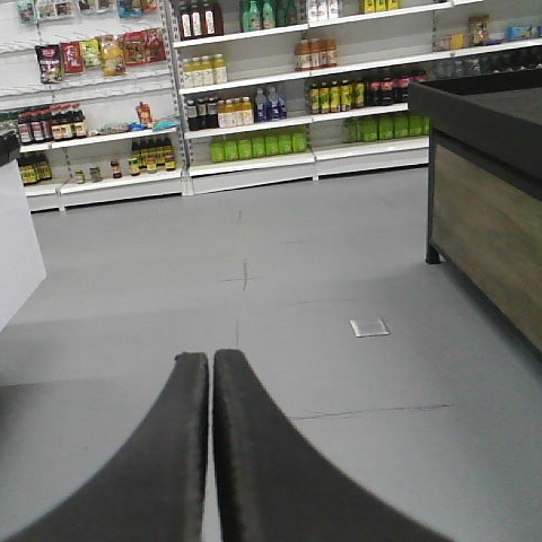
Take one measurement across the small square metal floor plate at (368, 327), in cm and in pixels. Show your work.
Real size ~ 11.3 cm
Opposite edges: (353, 328), (385, 326)
Size in the image = sqrt((385 - 353)**2 + (328 - 326)**2) = 32 px
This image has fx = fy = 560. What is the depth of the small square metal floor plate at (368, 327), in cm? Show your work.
Distance from the camera = focal length * real size / size in the image = 560 * 11.3 / 32 = 197.8 cm
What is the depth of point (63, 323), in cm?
234.9
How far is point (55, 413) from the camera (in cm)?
176.3
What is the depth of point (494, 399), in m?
1.552
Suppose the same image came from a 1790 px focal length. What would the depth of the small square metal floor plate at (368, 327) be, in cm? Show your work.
Distance from the camera = focal length * real size / size in the image = 1790 * 11.3 / 32 = 632.1 cm
